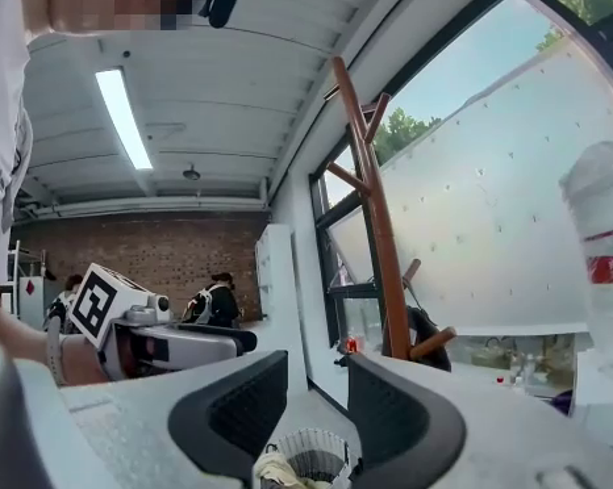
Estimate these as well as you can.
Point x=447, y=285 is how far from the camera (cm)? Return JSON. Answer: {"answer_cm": 100.4}
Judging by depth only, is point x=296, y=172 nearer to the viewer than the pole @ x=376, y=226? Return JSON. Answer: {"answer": false}
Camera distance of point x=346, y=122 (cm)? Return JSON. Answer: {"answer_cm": 173.1}
